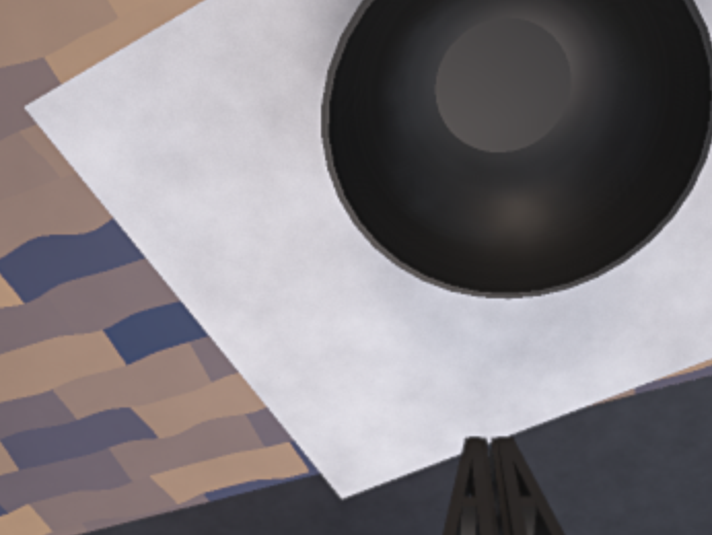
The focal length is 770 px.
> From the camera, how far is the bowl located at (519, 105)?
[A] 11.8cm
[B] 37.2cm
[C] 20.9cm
[B]
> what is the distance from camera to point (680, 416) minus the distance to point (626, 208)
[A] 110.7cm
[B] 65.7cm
[A]
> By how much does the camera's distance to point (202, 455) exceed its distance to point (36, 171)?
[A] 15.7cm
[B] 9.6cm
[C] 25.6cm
[B]
